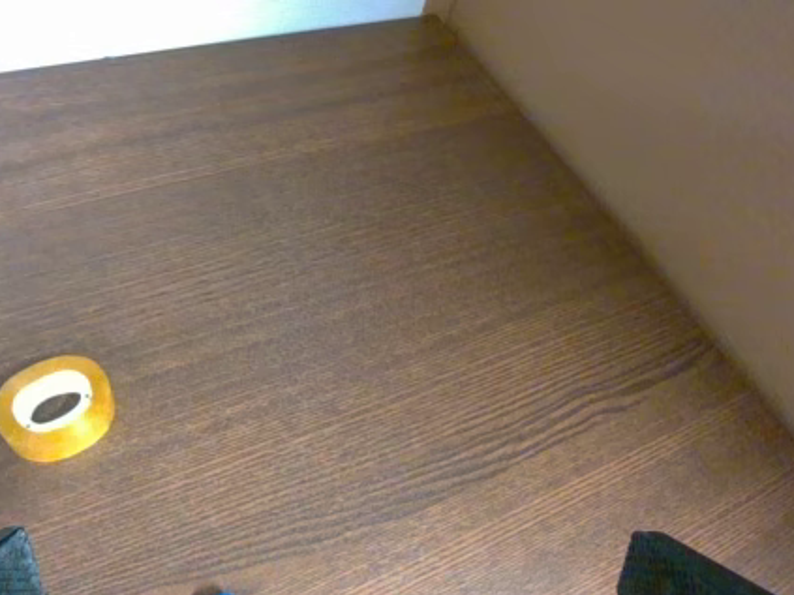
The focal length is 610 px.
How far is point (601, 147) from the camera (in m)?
0.491
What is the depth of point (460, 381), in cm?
38.8
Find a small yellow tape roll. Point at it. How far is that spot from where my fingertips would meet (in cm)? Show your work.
Where the fingertips would meet: at (333, 559), depth ≈ 9.5 cm
Small yellow tape roll: at (49, 440), depth ≈ 31.2 cm
Forward = object depth − fingertip depth = 31.2 − 9.5 = 21.7 cm
Right of the fingertips ≈ -14.6 cm
Down from the fingertips ≈ 1.9 cm
Total distance = √(forward² + right² + down²) = √(21.7² + (-14.6)² + 1.9²) = 26.2 cm
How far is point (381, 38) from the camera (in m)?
0.572
